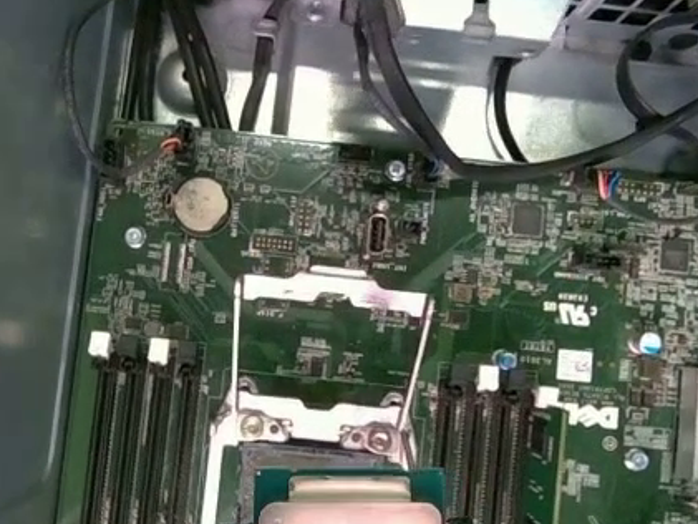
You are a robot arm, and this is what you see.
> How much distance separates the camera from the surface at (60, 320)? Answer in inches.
8.8 inches
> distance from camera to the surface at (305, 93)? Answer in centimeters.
26.7 centimeters
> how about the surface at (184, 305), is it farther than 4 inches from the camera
Yes
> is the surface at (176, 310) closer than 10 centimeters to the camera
No
